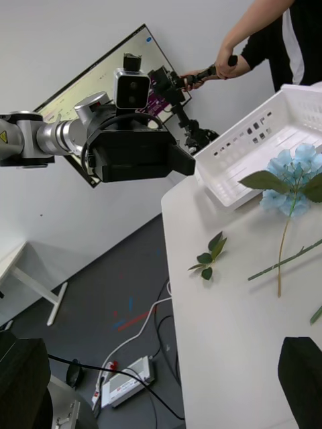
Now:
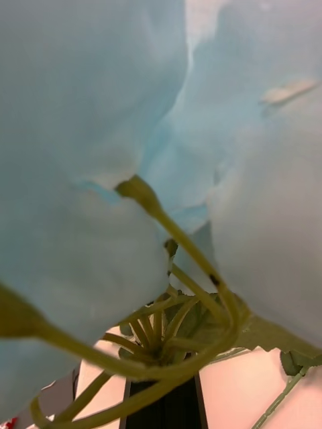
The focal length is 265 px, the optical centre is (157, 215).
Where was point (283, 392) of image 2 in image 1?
out of view
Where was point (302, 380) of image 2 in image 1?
out of view
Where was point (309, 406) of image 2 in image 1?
out of view
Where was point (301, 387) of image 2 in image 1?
out of view
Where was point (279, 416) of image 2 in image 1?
out of view
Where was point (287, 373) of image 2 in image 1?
out of view
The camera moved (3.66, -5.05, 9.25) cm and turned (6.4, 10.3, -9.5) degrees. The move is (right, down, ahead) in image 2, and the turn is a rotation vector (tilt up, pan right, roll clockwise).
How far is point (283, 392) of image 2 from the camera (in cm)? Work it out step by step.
In image 1: out of view, so can't triangulate
Depth by eye ≈ 34.0 cm
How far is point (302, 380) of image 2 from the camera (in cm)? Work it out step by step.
In image 1: out of view, so can't triangulate
Depth by eye ≈ 34.2 cm
